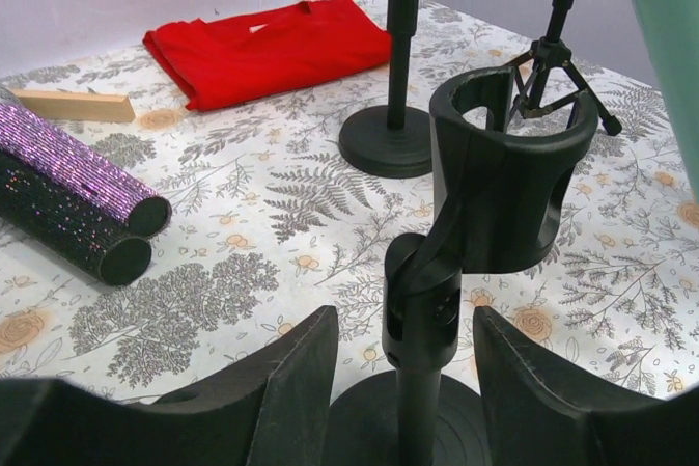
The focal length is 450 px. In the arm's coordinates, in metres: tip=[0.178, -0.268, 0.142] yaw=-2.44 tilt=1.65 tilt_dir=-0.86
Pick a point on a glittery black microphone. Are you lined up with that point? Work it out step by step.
Glittery black microphone: at (34, 202)
Going straight down, the gripper lands at: (407, 310)
Gap right in the picture ≈ -0.255 m
Gap up in the picture ≈ 0.149 m
Picture right, in the arm's axes = (cos(yaw), sin(yaw)) = (cos(-2.44), sin(-2.44)) = (-0.764, -0.645)
Picture up, in the arm's axes = (-sin(yaw), cos(yaw)) = (0.645, -0.764)
Move = gap right * picture right + gap up * picture up = -0.255 * (-0.764, -0.645) + 0.149 * (0.645, -0.764) = (0.291, 0.051) m
Goal = tip + move = (0.178, -0.268) + (0.291, 0.051) = (0.469, -0.217) m
Distance to move = sqrt(0.291^2 + 0.051^2) = 0.295 m
Lined up (within 0.02 m)? 0.295 >= 0.02, so no
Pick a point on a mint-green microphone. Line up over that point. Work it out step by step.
Mint-green microphone: at (697, 30)
Going straight down, the gripper lands at: (407, 310)
Gap right in the picture ≈ 0.099 m
Gap up in the picture ≈ 0.079 m
Picture right, in the arm's axes = (cos(yaw), sin(yaw)) = (cos(-2.44), sin(-2.44)) = (-0.764, -0.645)
Picture up, in the arm's axes = (-sin(yaw), cos(yaw)) = (0.645, -0.764)
Move = gap right * picture right + gap up * picture up = 0.099 * (-0.764, -0.645) + 0.079 * (0.645, -0.764) = (-0.025, -0.124) m
Goal = tip + move = (0.178, -0.268) + (-0.025, -0.124) = (0.153, -0.392) m
Distance to move = sqrt((-0.025)^2 + (-0.124)^2) = 0.126 m
Lined up before the move (within 0.02 m)? 0.126 >= 0.02, so no
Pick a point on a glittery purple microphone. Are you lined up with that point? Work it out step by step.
Glittery purple microphone: at (9, 127)
Going straight down, the gripper lands at: (407, 310)
Gap right in the picture ≈ -0.318 m
Gap up in the picture ≈ 0.231 m
Picture right, in the arm's axes = (cos(yaw), sin(yaw)) = (cos(-2.44), sin(-2.44)) = (-0.764, -0.645)
Picture up, in the arm's axes = (-sin(yaw), cos(yaw)) = (0.645, -0.764)
Move = gap right * picture right + gap up * picture up = -0.318 * (-0.764, -0.645) + 0.231 * (0.645, -0.764) = (0.392, 0.029) m
Goal = tip + move = (0.178, -0.268) + (0.392, 0.029) = (0.570, -0.239) m
Distance to move = sqrt(0.392^2 + 0.029^2) = 0.393 m
Lined up (within 0.02 m)? 0.393 >= 0.02, so no
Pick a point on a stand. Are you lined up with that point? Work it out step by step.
Stand: at (385, 132)
Going straight down, the gripper lands at: (407, 310)
Gap right in the picture ≈ -0.018 m
Gap up in the picture ≈ 0.294 m
Picture right, in the arm's axes = (cos(yaw), sin(yaw)) = (cos(-2.44), sin(-2.44)) = (-0.764, -0.645)
Picture up, in the arm's axes = (-sin(yaw), cos(yaw)) = (0.645, -0.764)
Move = gap right * picture right + gap up * picture up = -0.018 * (-0.764, -0.645) + 0.294 * (0.645, -0.764) = (0.203, -0.213) m
Goal = tip + move = (0.178, -0.268) + (0.203, -0.213) = (0.381, -0.481) m
Distance to move = sqrt(0.203^2 + (-0.213)^2) = 0.294 m
Lined up (within 0.02 m)? 0.294 >= 0.02, so no
